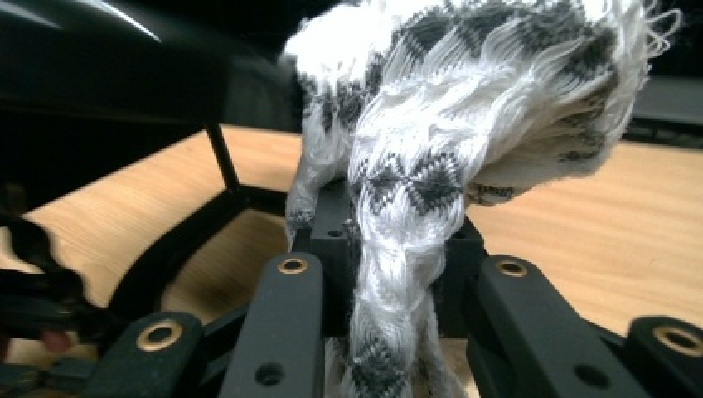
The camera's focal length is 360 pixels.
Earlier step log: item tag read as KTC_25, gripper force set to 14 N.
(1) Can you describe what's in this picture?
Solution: A bunched white and black woven fabric sits between dark gripper fingers with brass-colored fittings, above a light wood-look surface with black framework at the left.
(2) What is the depth value of pixel (x=491, y=73)?
Solution: 7.4 cm
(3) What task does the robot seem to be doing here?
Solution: It seems to be picking up or moving a piece of patterned fabric.
(4) Which has the larger depth value, the cloth @ (x=465, y=106) or pixel (x=247, y=272)?
Solution: pixel (x=247, y=272)
(5) How much deeper does pixel (x=271, y=169) sit in the image than pixel (x=662, y=229)?
Solution: 18.1 cm
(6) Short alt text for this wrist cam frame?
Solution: Gripper holding black-and-white patterned fabric
(7) From the camera, how far is pixel (x=231, y=246)?
Solution: 35.6 cm
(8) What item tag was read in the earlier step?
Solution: The item tag was KTC_25.
